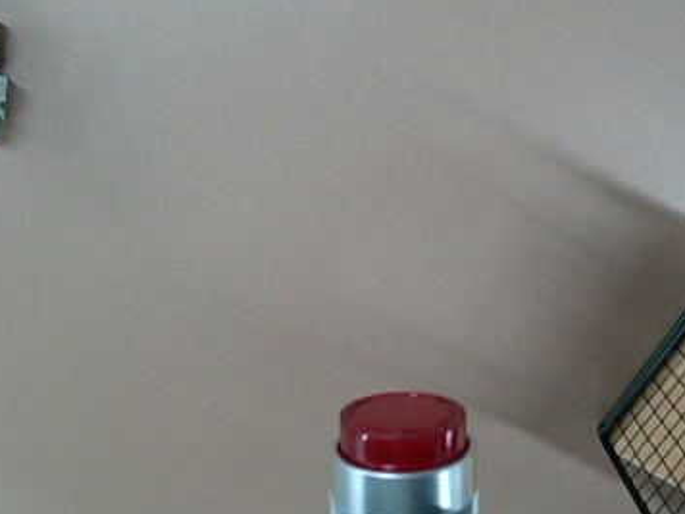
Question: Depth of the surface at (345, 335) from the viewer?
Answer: Approximately 47.8 cm

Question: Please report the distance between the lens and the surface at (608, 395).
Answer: Approximately 47.9 cm

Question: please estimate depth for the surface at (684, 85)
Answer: Approximately 42.3 cm

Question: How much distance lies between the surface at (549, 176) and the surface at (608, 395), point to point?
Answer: Approximately 15.7 cm

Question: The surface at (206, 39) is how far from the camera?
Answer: Approximately 43.6 cm

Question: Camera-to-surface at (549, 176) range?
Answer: Approximately 44.3 cm

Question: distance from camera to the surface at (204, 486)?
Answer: Approximately 51.3 cm

